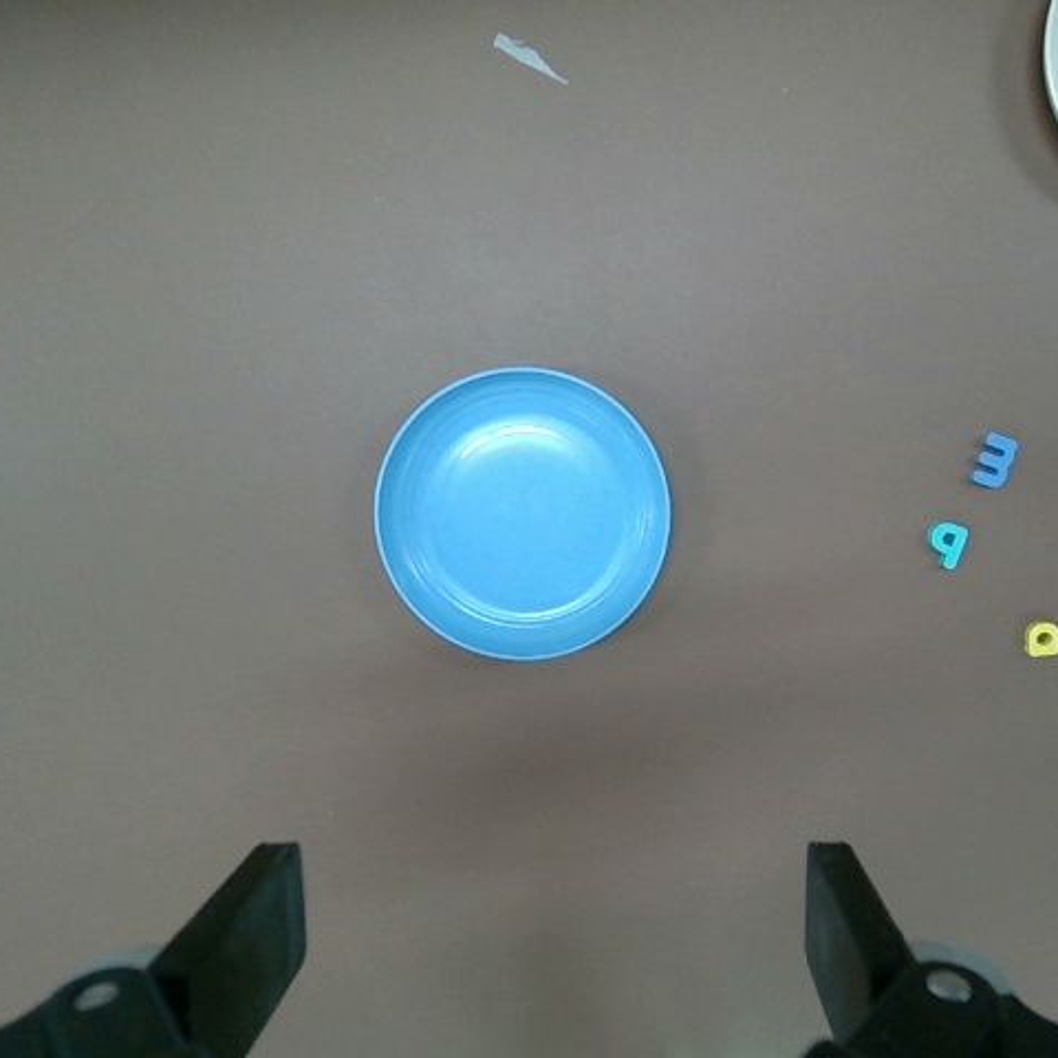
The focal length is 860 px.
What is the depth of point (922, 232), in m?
0.59
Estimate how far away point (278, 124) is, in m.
0.55
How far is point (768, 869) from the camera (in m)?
0.64
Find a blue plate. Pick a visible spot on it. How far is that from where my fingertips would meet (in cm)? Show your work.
Where the fingertips would meet: pixel (557, 861), depth ≈ 16.4 cm
Blue plate: pixel (523, 508), depth ≈ 58.8 cm
Forward = object depth - fingertip depth = 58.8 - 16.4 = 42.4 cm
Right of the fingertips ≈ -5.0 cm
Down from the fingertips ≈ -8.3 cm
Straight-line distance = sqrt(forward^2 + right^2 + down^2) = sqrt(42.4^2 + (-5.0)^2 + (-8.3)^2) = 43.5 cm
